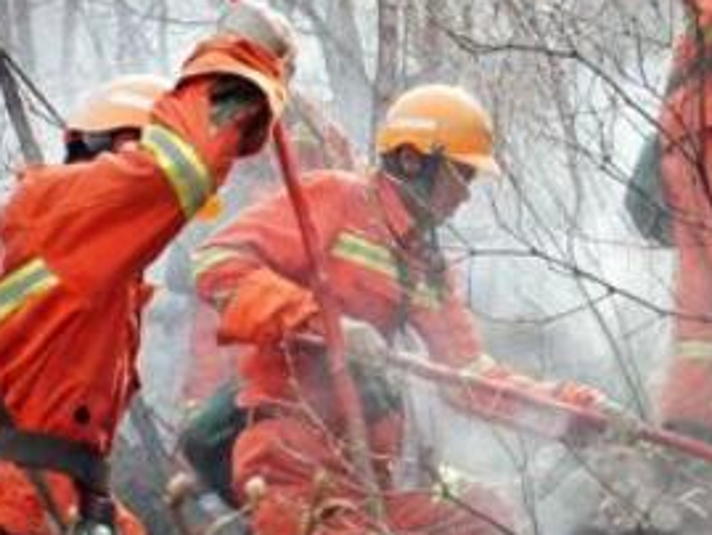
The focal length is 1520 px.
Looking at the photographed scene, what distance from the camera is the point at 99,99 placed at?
4221 mm

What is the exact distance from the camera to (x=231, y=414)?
5.15m

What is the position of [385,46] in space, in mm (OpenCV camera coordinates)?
(167, -1218, 8513)

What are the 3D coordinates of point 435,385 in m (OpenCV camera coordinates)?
(0.26, 0.39, 5.09)

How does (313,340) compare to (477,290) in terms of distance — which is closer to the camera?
(313,340)

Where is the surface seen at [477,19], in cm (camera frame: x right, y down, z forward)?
(71, -144, 893)

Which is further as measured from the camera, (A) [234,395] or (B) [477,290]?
(B) [477,290]

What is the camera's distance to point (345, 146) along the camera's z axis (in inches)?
291

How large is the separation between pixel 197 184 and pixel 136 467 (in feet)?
11.5

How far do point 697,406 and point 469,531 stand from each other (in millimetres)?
1298

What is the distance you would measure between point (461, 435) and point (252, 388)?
2.33m

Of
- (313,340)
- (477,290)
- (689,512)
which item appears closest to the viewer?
(313,340)

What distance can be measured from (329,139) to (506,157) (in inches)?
35.5

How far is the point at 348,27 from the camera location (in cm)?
1092

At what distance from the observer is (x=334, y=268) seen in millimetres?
5034

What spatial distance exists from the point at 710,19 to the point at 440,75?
3438 mm

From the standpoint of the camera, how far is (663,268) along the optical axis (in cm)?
879

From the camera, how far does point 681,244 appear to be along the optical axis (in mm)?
5824

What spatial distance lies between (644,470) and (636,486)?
7 cm

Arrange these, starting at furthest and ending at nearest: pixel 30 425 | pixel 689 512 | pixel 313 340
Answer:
pixel 689 512
pixel 313 340
pixel 30 425

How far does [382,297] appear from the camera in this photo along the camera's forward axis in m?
5.06

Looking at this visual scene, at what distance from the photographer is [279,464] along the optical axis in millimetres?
4698

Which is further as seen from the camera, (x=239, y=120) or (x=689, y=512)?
(x=689, y=512)
